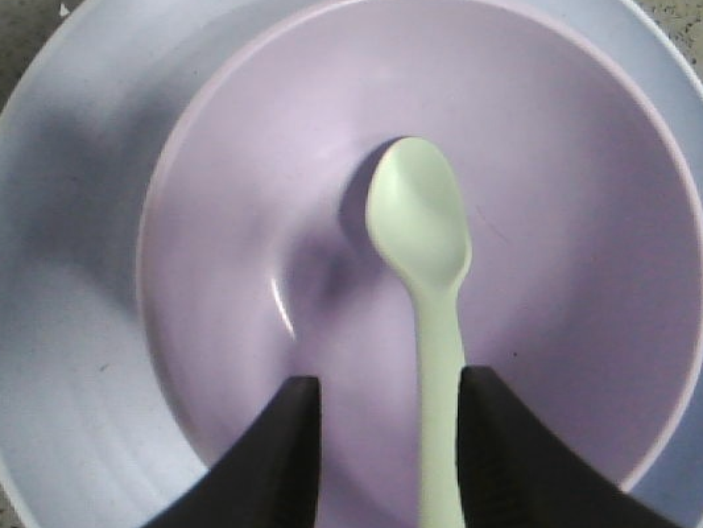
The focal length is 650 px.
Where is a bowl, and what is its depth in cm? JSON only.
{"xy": [264, 285], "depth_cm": 19.3}
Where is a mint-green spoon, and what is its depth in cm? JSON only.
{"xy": [417, 226], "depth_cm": 19.5}
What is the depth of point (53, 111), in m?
0.178
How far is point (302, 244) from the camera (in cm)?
19.7
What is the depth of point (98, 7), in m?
0.179
